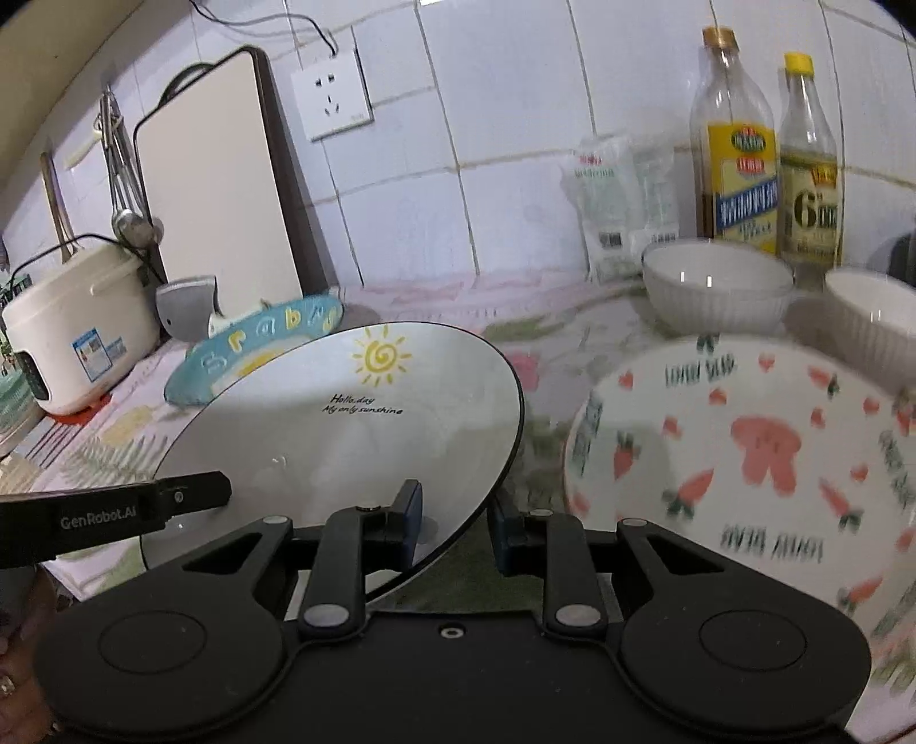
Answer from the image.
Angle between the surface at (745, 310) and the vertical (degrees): 10
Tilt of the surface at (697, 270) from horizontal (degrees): 53
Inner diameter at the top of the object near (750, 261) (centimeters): 11.3
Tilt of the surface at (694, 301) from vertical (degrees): 13
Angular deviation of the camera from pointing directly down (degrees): 59
